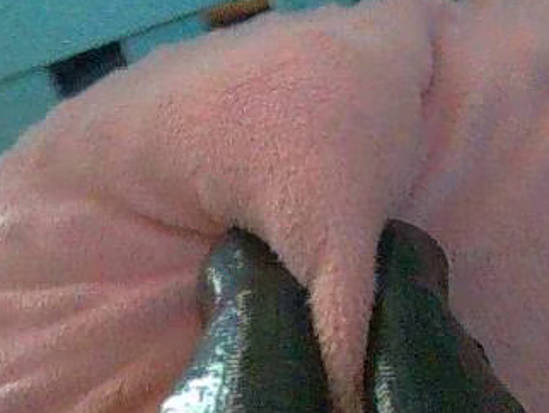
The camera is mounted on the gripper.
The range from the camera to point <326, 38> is 105 millimetres.
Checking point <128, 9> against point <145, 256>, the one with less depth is point <145, 256>.
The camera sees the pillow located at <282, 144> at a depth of 87 millimetres.
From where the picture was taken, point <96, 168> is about 126 millimetres away.
